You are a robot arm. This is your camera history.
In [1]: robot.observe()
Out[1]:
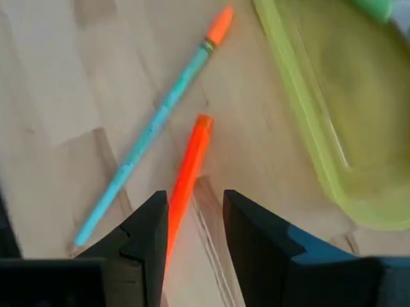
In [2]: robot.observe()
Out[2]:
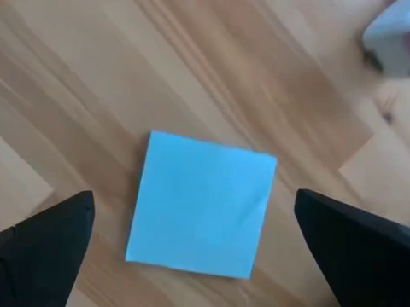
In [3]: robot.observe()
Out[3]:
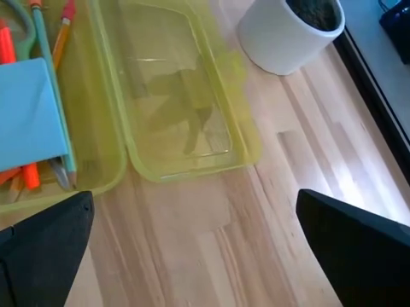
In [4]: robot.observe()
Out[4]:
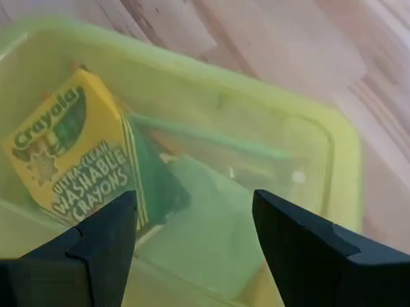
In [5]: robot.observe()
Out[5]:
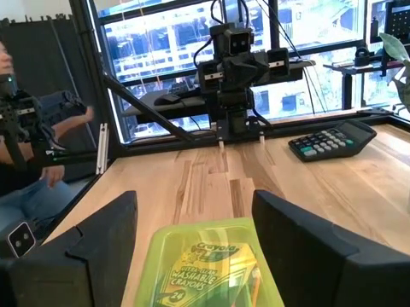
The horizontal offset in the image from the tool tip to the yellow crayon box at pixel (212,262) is 3.9 cm to the right.
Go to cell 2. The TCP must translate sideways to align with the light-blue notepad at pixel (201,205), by 0.7 cm to the right.
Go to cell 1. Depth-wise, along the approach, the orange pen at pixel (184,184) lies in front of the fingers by 6.2 cm.
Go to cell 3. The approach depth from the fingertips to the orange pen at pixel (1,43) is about 13.4 cm.
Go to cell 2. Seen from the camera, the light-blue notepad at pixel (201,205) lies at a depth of 16.4 cm.
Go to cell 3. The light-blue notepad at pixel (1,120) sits 15.4 cm from the gripper's fingertips.
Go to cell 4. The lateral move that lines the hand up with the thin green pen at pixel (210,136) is 2.0 cm to the right.
